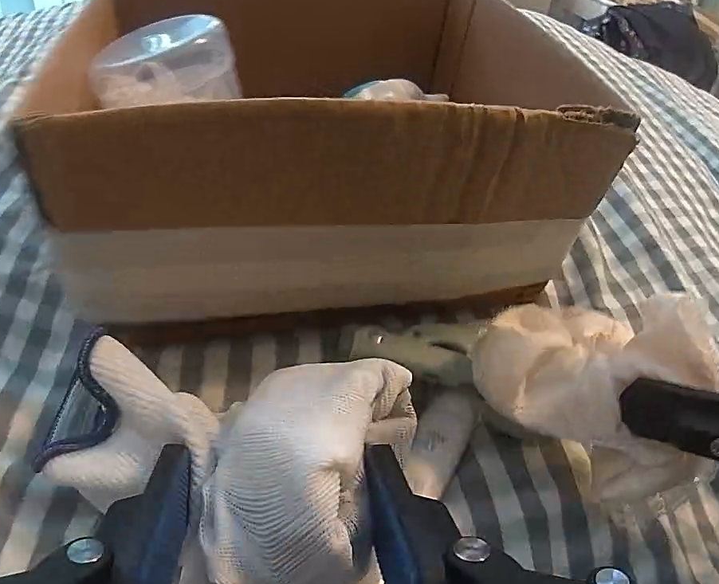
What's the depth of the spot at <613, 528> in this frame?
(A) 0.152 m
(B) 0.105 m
A
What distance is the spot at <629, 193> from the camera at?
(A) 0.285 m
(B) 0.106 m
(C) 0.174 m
A
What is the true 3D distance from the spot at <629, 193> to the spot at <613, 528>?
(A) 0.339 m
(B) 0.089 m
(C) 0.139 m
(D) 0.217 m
D
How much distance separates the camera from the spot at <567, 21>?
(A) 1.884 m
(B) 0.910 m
A
